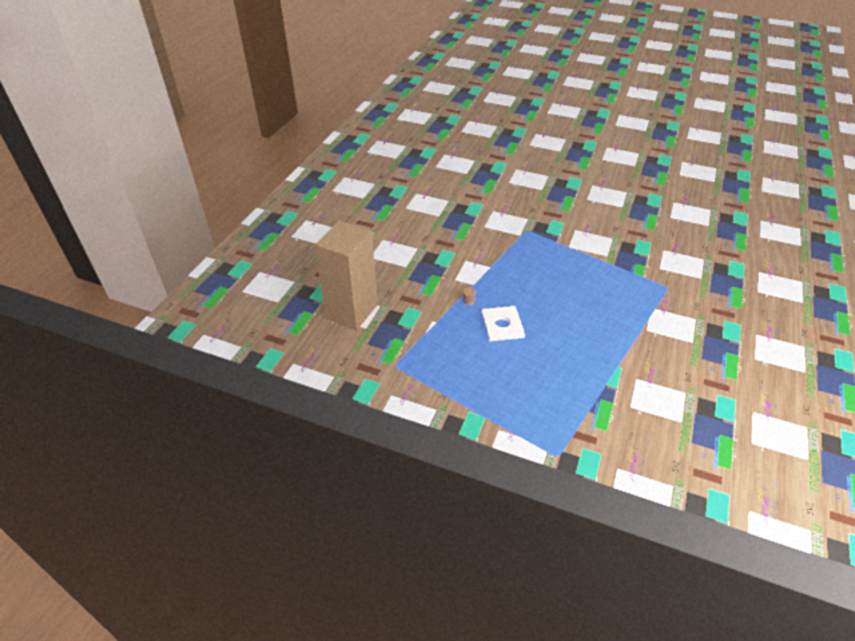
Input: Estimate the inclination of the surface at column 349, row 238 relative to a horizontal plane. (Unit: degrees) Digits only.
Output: 0
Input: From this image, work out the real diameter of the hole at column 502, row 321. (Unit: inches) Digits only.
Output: 1.1
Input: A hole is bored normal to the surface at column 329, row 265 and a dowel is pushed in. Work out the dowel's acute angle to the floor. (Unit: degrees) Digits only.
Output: 0
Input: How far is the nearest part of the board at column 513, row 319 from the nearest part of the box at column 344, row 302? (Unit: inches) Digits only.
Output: 6.7
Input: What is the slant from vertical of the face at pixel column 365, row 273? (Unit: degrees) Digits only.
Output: 0
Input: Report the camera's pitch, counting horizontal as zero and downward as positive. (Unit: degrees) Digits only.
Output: 45
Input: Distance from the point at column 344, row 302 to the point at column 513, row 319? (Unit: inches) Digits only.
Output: 10.5
